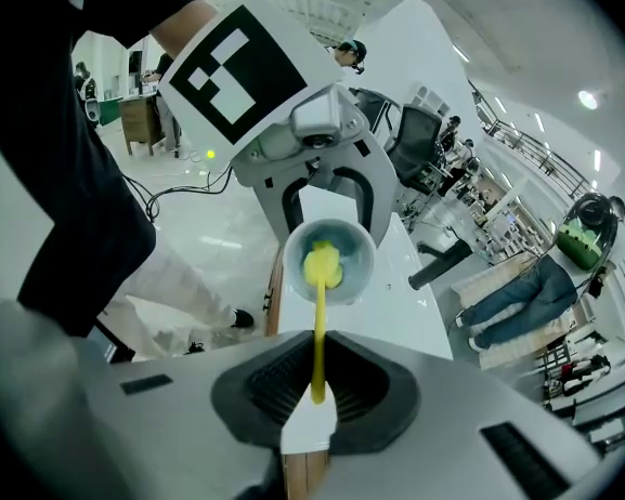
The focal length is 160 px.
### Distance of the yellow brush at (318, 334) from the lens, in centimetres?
Looks like 11.0 centimetres.

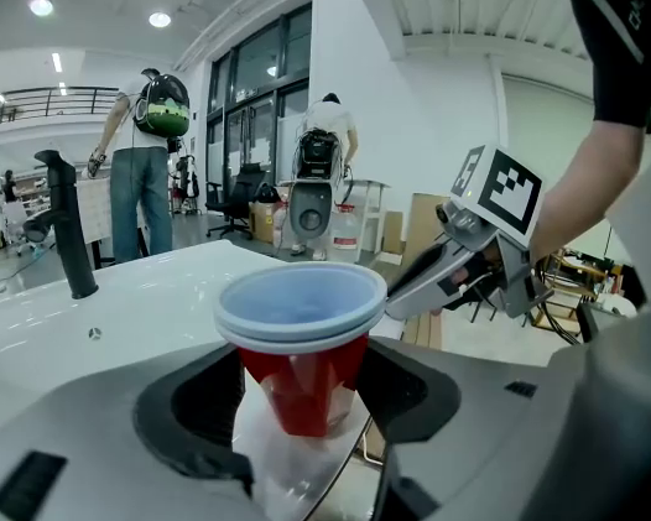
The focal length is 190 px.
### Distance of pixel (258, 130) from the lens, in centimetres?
Looks like 311.5 centimetres.

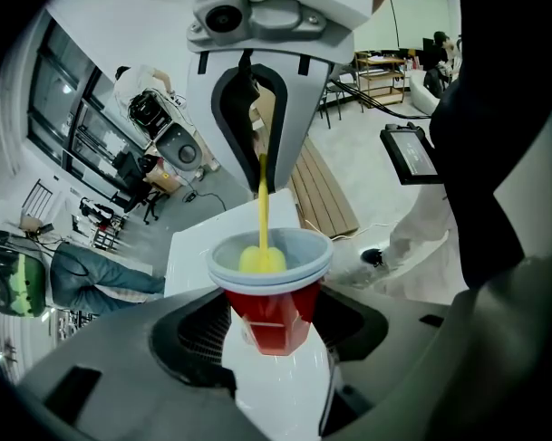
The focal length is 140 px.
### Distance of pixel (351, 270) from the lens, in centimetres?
Looks like 83.3 centimetres.

